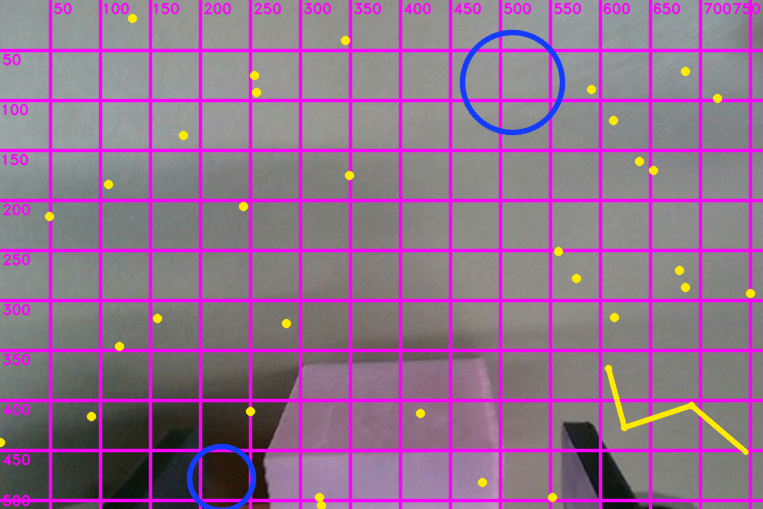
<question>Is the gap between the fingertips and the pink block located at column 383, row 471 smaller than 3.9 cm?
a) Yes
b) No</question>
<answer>a) Yes</answer>
